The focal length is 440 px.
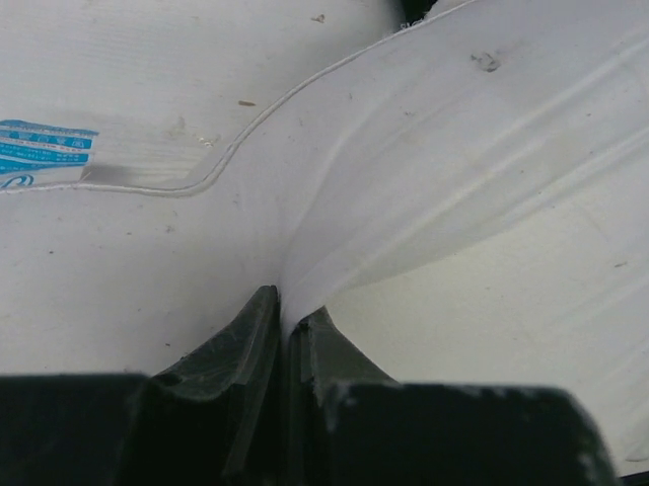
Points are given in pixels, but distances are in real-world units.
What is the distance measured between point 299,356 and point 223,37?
0.990 ft

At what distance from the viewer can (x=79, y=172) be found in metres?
0.289

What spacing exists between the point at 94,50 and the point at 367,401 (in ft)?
1.111

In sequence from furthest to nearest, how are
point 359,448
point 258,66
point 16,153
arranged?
point 258,66, point 16,153, point 359,448

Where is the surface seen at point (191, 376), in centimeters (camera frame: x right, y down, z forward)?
(-2.3, 2.3, 7.5)

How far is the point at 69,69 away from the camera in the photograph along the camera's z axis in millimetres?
288

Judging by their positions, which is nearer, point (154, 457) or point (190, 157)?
point (154, 457)

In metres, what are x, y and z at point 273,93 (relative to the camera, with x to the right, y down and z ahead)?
(-0.040, -0.115, 0.337)

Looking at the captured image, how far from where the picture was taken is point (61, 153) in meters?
0.286

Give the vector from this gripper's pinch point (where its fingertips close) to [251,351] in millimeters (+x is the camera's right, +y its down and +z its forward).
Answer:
(-3, 3, -60)

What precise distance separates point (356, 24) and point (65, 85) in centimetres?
22.5

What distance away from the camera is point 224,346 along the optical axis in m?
0.092

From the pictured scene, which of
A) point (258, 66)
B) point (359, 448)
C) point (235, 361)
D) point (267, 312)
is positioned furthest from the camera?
point (258, 66)

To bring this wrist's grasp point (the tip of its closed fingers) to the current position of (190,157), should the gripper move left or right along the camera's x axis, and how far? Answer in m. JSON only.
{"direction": "left", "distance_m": 0.086}

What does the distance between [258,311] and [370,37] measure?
31.5 centimetres

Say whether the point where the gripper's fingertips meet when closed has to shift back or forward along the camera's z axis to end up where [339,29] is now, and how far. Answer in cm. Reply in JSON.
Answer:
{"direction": "forward", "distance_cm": 20.6}

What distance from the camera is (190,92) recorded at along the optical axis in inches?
12.41

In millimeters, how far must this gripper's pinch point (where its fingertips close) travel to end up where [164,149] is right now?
209

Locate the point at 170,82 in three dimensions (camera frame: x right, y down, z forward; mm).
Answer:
(-110, -115, 311)

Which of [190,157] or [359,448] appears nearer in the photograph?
[359,448]

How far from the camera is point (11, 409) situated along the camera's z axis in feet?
0.102

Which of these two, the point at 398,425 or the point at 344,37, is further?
the point at 344,37

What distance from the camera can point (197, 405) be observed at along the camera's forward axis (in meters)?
0.041

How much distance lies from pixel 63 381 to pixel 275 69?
0.337 m

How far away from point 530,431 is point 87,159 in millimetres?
322

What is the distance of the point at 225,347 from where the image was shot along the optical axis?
0.298 ft

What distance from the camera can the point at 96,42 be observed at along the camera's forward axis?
11.56 inches
